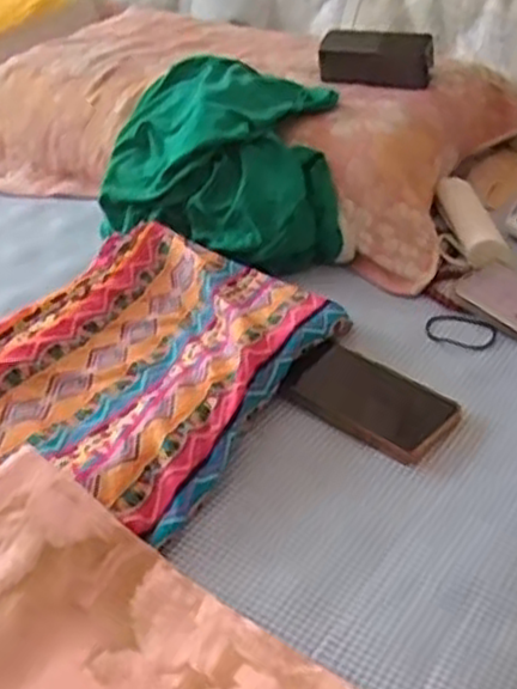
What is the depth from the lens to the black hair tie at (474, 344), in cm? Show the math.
Edges: (425, 323), (496, 339)
Real size across the view ≈ 6.7 cm
Apparent size = sqrt((496 - 425)^2 + (339 - 323)^2) = 73 px
Focal length ≈ 860 px
Depth = focal length * real size / apparent size = 860 * 6.7 / 73 = 78.9 cm
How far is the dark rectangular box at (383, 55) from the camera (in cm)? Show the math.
Edges: (318, 56), (433, 62)
Real size across the view ≈ 13.4 cm
Apparent size = sqrt((433 - 318)^2 + (62 - 56)^2) = 115 px
Depth = focal length * real size / apparent size = 860 * 13.4 / 115 = 100.2 cm
